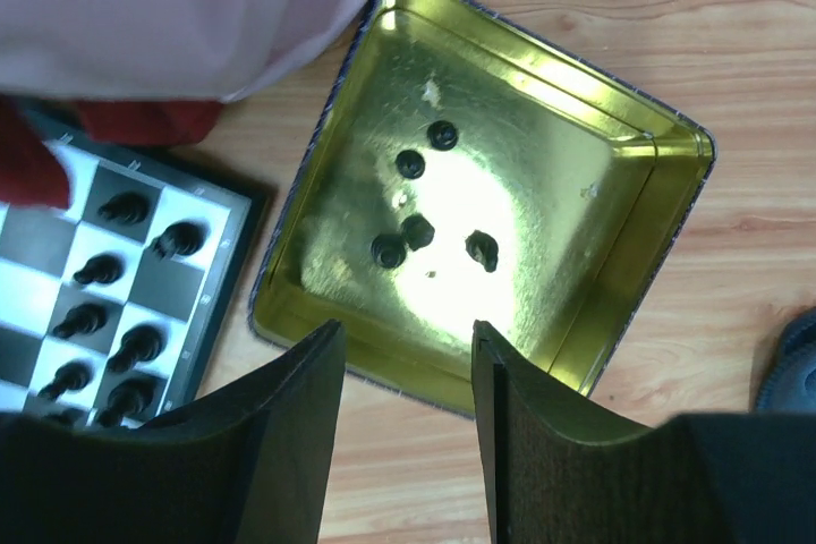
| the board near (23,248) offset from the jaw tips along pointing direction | 77 mm |
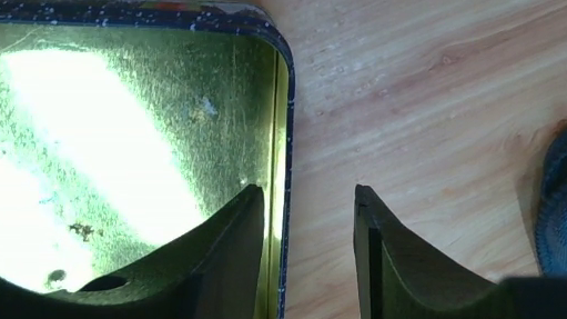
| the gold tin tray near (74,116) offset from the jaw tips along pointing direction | 39 mm |
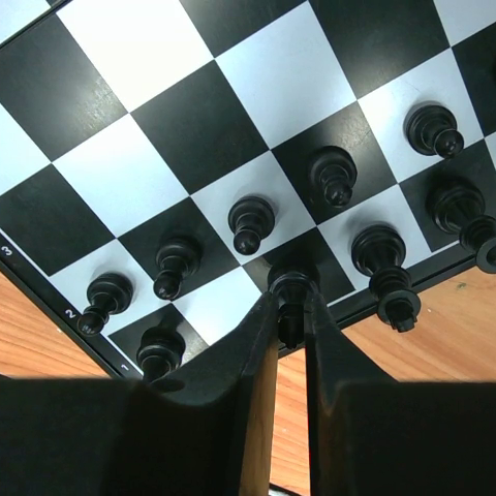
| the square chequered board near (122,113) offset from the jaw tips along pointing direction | 37 mm |
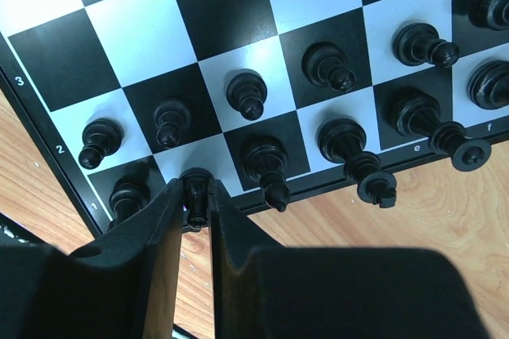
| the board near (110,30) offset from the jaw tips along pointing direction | 31 mm |
